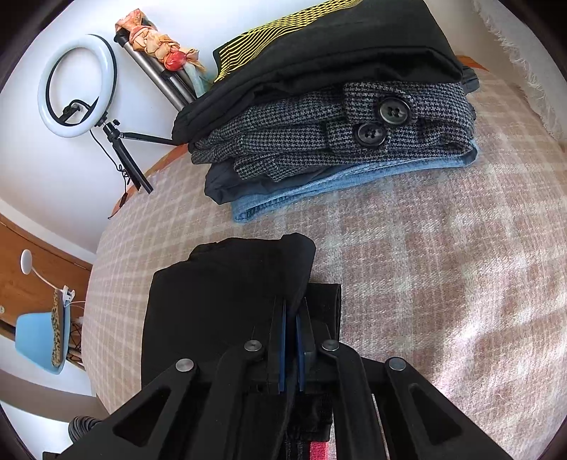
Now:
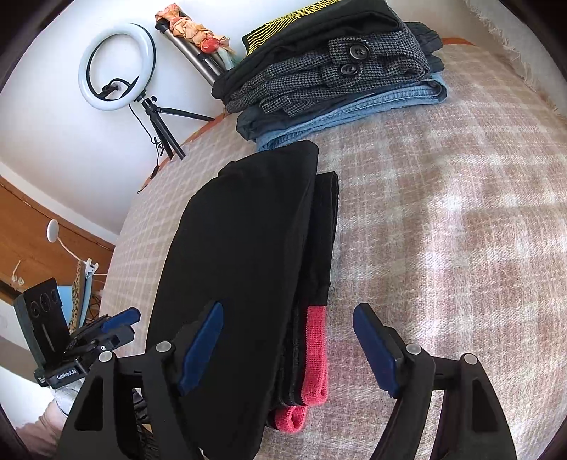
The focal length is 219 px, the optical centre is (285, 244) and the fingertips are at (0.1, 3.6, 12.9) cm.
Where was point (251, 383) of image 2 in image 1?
out of view
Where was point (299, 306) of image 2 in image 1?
[302, 440]
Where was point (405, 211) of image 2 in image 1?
[418, 343]
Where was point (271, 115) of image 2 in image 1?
[250, 179]
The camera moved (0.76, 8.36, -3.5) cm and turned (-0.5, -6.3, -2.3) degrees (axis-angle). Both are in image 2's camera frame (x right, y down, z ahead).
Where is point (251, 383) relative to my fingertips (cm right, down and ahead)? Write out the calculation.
Same point in image 1: out of view, so can't triangulate
Estimated depth ≈ 11.4 cm
Right of the camera ≈ -2.1 cm
Down from the camera ≈ 8.6 cm
Offset = (right, down, depth) − fingertips = (-2.1, 8.6, 11.4) − (0.1, 3.6, 12.9) = (-2.2, 5.0, -1.5) cm
Between the fingers? no
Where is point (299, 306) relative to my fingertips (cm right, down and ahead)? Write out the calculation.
Same point in image 1: (302, 440)
Lens distortion: too large to triangulate
Estimated depth ≈ 13.0 cm
Right of the camera = (x − centre x) × depth ÷ focal length = (299 − 285) × 13.0 ÷ 219 = 0.8 cm
Down from the camera = (y − centre y) × depth ÷ focal length = (306 − 244) × 13.0 ÷ 219 = 3.7 cm
Offset = (right, down, depth) − fingertips = (0.8, 3.7, 13.0) − (0.1, 3.6, 12.9) = (0.7, 0.1, 0.1) cm
Between the fingers? yes
